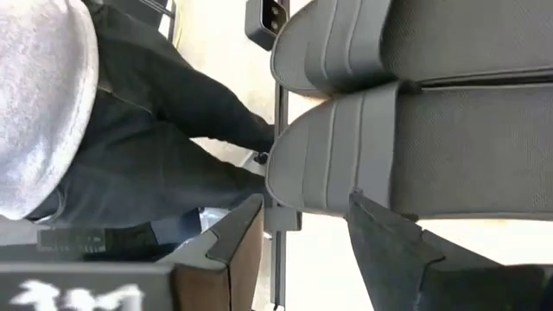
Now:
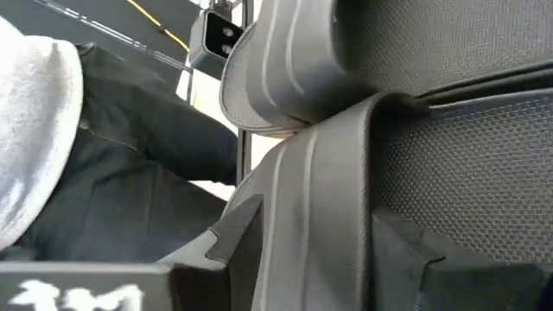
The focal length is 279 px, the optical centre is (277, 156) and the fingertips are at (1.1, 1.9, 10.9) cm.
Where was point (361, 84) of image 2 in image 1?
[388, 71]
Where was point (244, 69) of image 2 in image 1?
[294, 46]
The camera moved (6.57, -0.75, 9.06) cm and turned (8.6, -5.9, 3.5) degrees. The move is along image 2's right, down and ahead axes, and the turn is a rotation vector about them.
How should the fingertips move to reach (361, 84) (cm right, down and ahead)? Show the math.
In image 1: (388, 71)
Lens distortion: small
With the camera's turn undone = (388, 71) rotated by (-8.6, 5.9, -3.5) degrees = (414, 105)
Parallax in x = 414 - 361 = 53 px
Pixels from centre = 414 - 277 = 137 px
Depth = (focal length × move right - pixels from centre × move ahead) / parallax = (279 × 6.57 - 137 × 9.06) / 53 = (1833.03 - 1241.22) / 53 = 591.81 / 53 = 11.2 cm
Right of the camera = (x - centre x) × depth / focal length = (361 - 277) × 11.2 / 279 = 3.4 cm
Down from the camera = (y - centre y) × depth / focal length = (84 - 156) × 11.2 / 279 = -2.9 cm
From the fingertips = (right, down, depth) - fingertips = (3.4, -2.9, 11.2) - (1.1, 1.9, 10.9) = (2.3, -4.8, 0.3) cm
Would the fingertips close on that exact spot? no
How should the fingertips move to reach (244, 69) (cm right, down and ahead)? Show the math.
In image 1: (294, 46)
Lens distortion: small
With the camera's turn undone = (294, 46) rotated by (-8.6, 5.9, -3.5) degrees = (316, 90)
Parallax in x = 316 - 244 = 72 px
Pixels from centre = 316 - 277 = 39 px
Depth = (focal length × move right - pixels from centre × move ahead) / parallax = (279 × 6.57 - 39 × 9.06) / 72 = (1833.03 - 353.34) / 72 = 1479.69 / 72 = 20.6 cm
Right of the camera = (x - centre x) × depth / focal length = (244 - 277) × 20.6 / 279 = -2.4 cm
Down from the camera = (y - centre y) × depth / focal length = (69 - 156) × 20.6 / 279 = -6.4 cm
From the fingertips = (right, down, depth) - fingertips = (-2.4, -6.4, 20.6) - (1.1, 1.9, 10.9) = (-3.5, -8.3, 9.7) cm
Would the fingertips close on that exact spot? no
